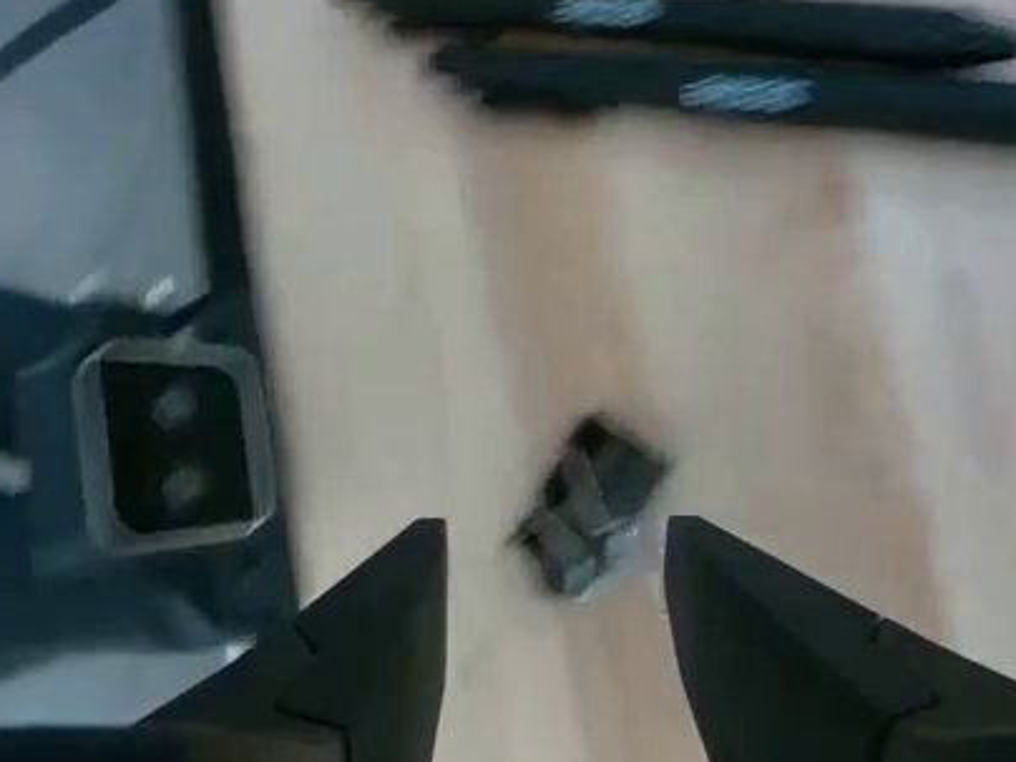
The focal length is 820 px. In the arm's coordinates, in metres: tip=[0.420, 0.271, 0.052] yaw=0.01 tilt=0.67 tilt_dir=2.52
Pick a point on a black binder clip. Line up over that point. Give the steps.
Black binder clip: at (579, 504)
Spot straight below the gripper: (704, 523)
Offset right in the picture ≈ -0.021 m
Offset up in the picture ≈ 0.003 m
Picture right, in the arm's axes = (cos(yaw), sin(yaw)) = (cos(0.01), sin(0.01)) = (1.000, 0.010)
Picture up, in the arm's axes = (-sin(yaw), cos(yaw)) = (-0.010, 1.000)
Move = offset right × picture right + offset up × picture up = -0.021 × (1.000, 0.010) + 0.003 × (-0.010, 1.000) = (-0.021, 0.003) m
Target = tip + move = (0.420, 0.271) + (-0.021, 0.003) = (0.399, 0.274) m
Distance to move = √((-0.021)² + 0.003²) = 0.021 m
Lined up already (within 0.02 m)? 0.021 ≥ 0.02, so no
